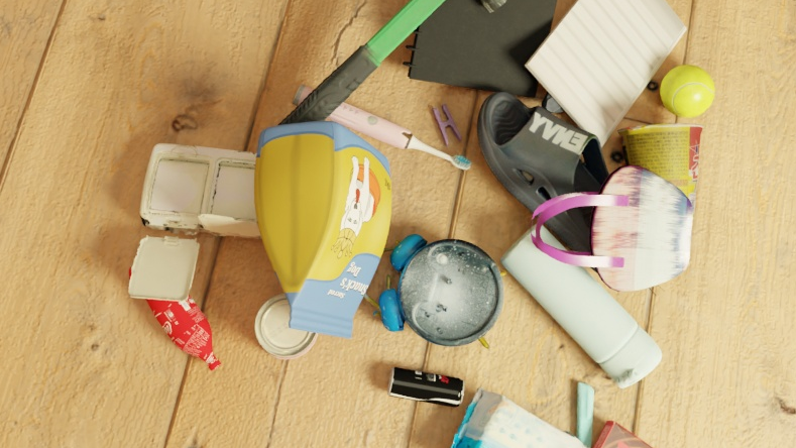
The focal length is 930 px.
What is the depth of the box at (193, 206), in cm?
98.9
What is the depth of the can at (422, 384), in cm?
101.8
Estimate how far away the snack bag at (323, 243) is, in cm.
97.3
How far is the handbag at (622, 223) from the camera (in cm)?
100.4
